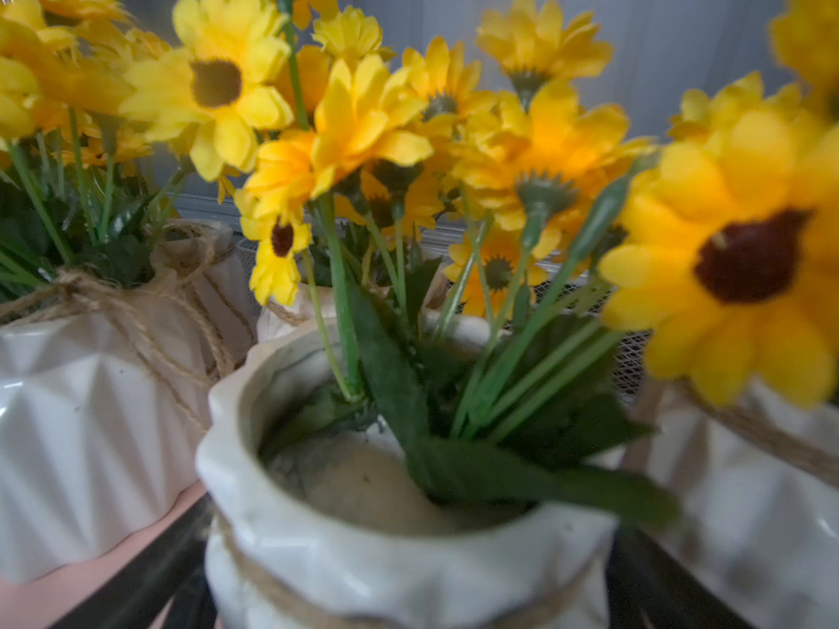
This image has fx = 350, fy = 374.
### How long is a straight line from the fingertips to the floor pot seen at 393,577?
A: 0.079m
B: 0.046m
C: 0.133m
B

